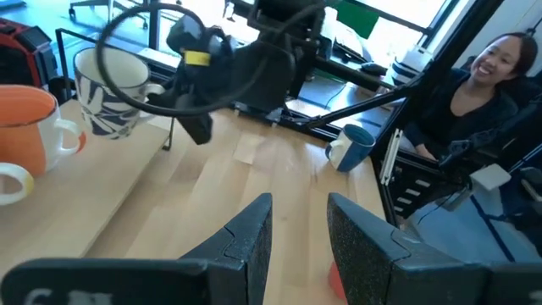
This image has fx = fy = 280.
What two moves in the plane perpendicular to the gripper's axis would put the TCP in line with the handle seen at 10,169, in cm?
Go 30.1 cm to the left and 6.2 cm down.
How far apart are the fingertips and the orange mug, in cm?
Around 38.0 cm, I'd say.
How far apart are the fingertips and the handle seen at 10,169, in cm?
Around 35.5 cm, I'd say.
